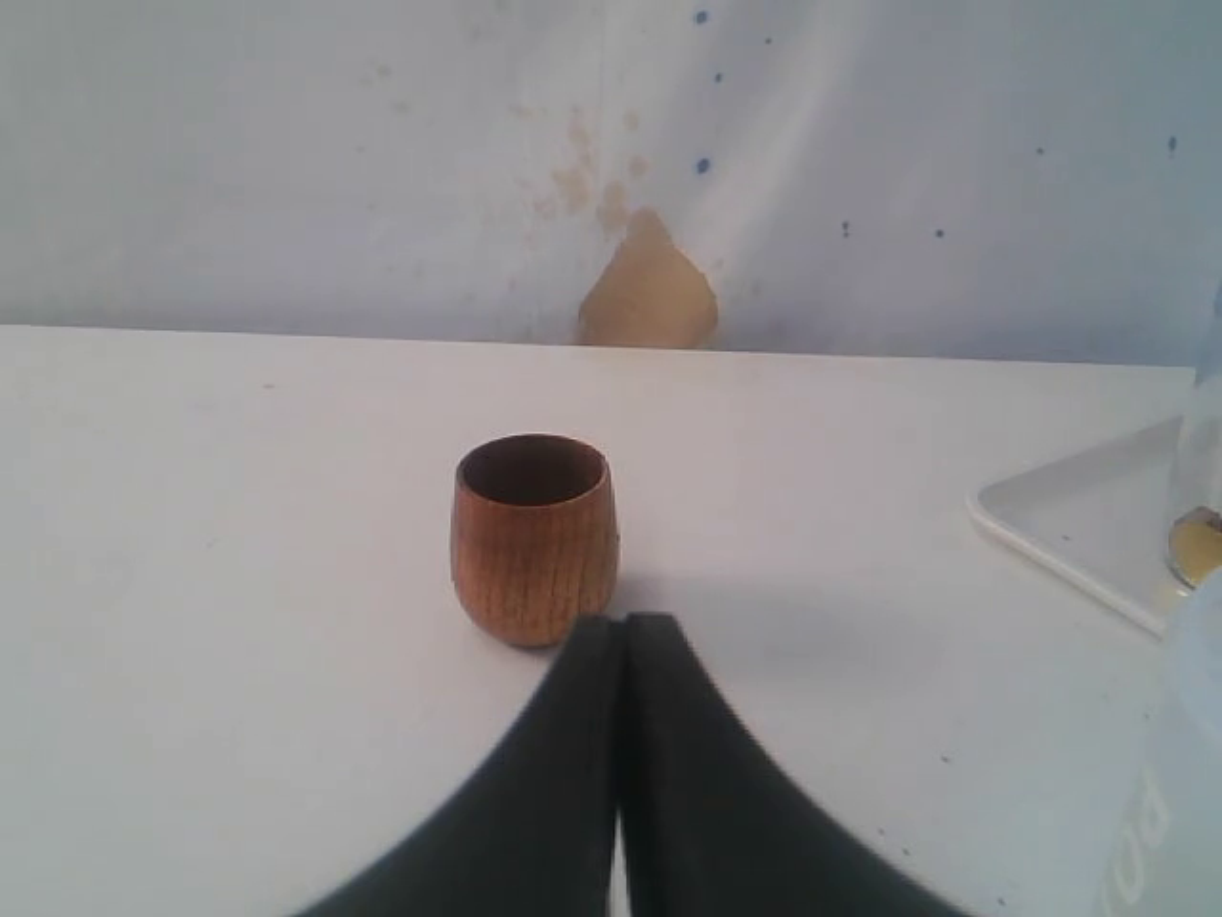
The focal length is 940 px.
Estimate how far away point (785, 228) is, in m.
0.682
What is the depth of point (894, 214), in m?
0.675
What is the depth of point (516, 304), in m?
0.716
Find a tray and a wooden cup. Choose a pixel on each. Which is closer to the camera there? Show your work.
Tray: pixel (1083, 514), depth ≈ 51.0 cm
Wooden cup: pixel (531, 526), depth ≈ 37.4 cm
Depths: 37.4 < 51.0
Closer to the camera: wooden cup
